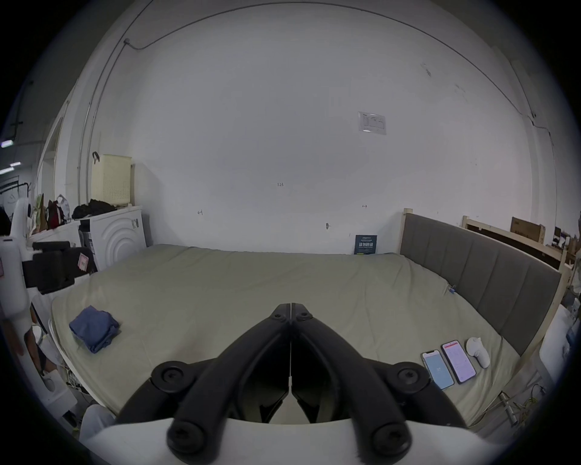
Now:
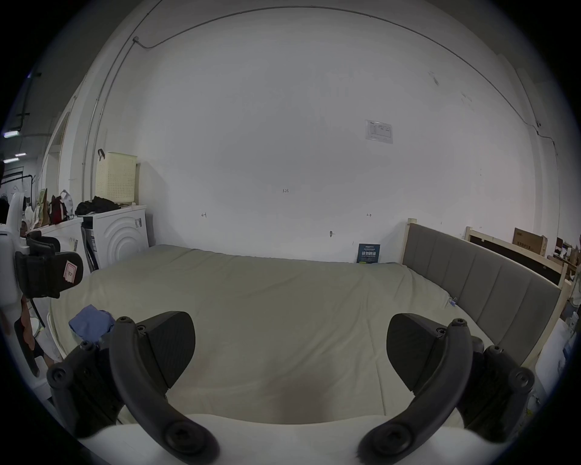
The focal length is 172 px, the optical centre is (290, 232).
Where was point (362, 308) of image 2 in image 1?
[360, 297]
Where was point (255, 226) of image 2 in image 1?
[251, 221]
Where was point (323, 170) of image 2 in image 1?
[317, 163]
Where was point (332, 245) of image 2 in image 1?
[329, 237]
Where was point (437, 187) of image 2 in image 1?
[432, 177]
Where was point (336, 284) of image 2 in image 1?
[334, 275]
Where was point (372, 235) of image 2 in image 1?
[368, 226]
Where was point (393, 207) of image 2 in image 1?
[389, 198]
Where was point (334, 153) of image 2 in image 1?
[328, 146]
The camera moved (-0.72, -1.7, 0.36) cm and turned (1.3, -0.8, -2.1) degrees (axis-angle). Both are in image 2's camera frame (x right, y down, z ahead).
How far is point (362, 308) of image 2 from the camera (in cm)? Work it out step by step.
In image 1: (360, 297)
Lens distortion: too large to triangulate
Depth ≈ 62.4 cm
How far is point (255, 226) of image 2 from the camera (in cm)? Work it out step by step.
In image 1: (251, 221)
Lens distortion: small
With the camera's turn undone = (251, 221) rotated by (-1.3, 0.8, 2.1) degrees = (254, 224)
Disparity in y = 224 - 226 = -2 px, too small to triangulate
Depth ≈ 123.7 cm
